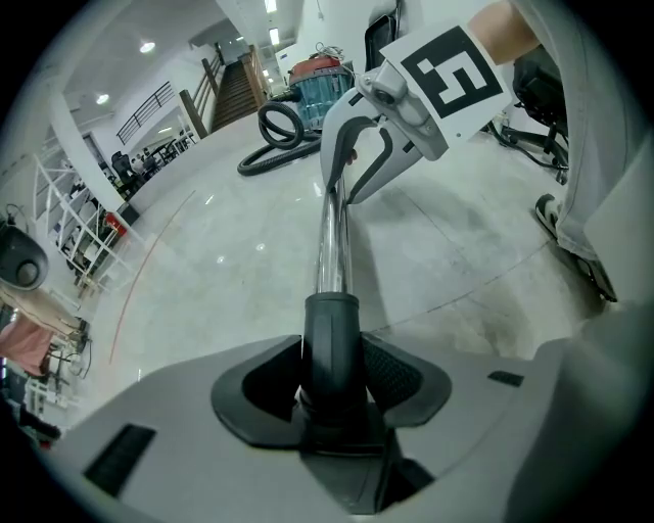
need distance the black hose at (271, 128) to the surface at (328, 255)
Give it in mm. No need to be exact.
Approximately 866 mm.

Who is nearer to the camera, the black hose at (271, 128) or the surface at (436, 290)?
The surface at (436, 290).

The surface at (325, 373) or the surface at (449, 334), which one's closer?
The surface at (325, 373).

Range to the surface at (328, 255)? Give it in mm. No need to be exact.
Approximately 136 mm.

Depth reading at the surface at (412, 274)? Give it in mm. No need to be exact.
Approximately 169 mm.

